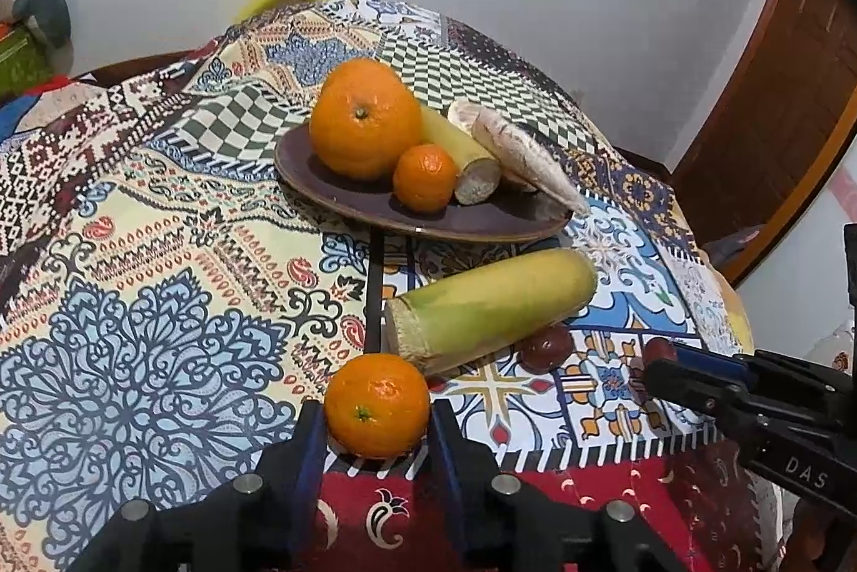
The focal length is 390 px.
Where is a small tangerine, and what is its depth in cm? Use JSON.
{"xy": [375, 405], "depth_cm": 11.0}
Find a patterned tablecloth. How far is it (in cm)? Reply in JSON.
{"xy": [128, 348], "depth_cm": 13.0}
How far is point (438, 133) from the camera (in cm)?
22.7
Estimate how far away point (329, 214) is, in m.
0.20
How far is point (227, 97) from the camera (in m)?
0.24
